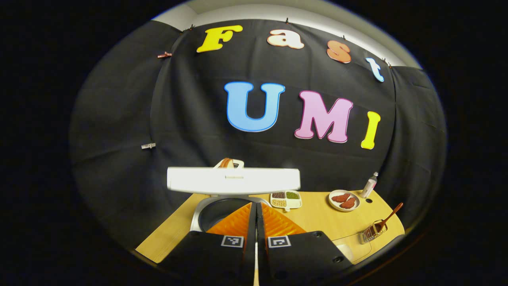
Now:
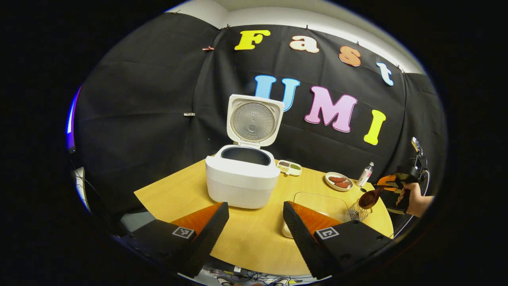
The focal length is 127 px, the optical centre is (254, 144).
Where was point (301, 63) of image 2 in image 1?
[283, 63]
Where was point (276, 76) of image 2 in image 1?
[253, 82]
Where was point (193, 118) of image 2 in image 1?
[155, 150]
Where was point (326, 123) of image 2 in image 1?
[320, 136]
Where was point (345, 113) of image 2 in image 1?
[341, 120]
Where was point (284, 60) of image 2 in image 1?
[261, 60]
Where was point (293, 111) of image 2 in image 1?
[279, 126]
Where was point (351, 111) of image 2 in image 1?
[347, 117]
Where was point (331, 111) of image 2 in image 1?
[325, 120]
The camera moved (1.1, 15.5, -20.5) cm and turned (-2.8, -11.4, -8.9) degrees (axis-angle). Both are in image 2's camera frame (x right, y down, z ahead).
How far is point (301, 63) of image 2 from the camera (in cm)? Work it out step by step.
Same point in image 1: (283, 63)
Lens distortion: too large to triangulate
Estimated depth ≈ 69.6 cm
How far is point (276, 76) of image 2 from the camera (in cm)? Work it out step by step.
Same point in image 1: (253, 82)
Lens distortion: too large to triangulate
Estimated depth ≈ 78.8 cm
